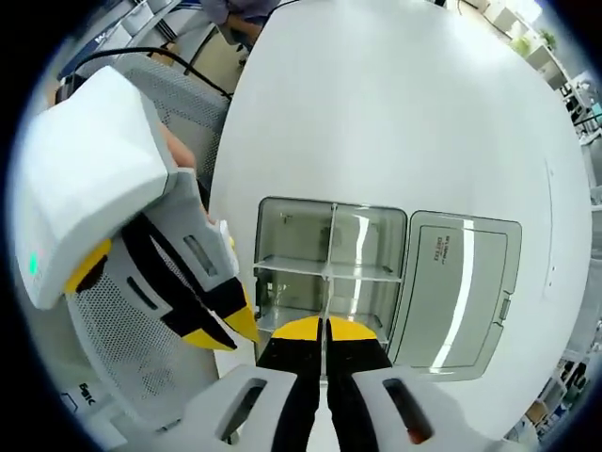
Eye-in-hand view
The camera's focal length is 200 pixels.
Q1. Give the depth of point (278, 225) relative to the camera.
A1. Around 19.4 cm.

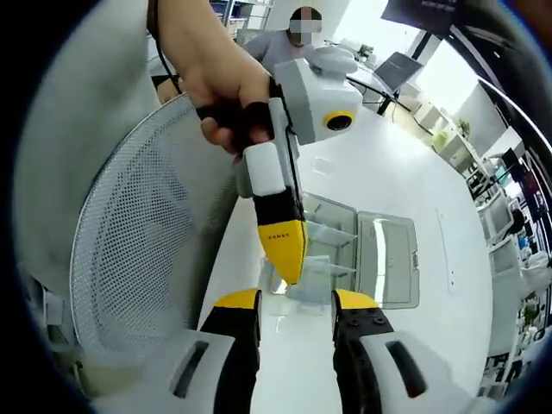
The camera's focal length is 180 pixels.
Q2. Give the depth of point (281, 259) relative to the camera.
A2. Around 11.8 cm.

